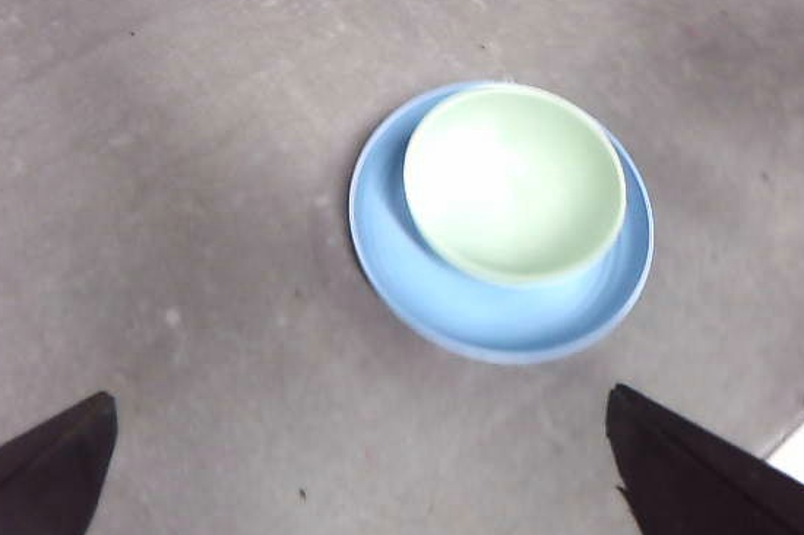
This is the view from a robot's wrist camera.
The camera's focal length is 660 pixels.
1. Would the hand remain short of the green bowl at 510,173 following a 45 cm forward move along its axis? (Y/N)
N
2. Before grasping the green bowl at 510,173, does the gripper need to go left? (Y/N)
N
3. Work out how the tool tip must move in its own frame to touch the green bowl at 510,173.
right 10.2 cm, then down 4.3 cm, then forward 35.1 cm
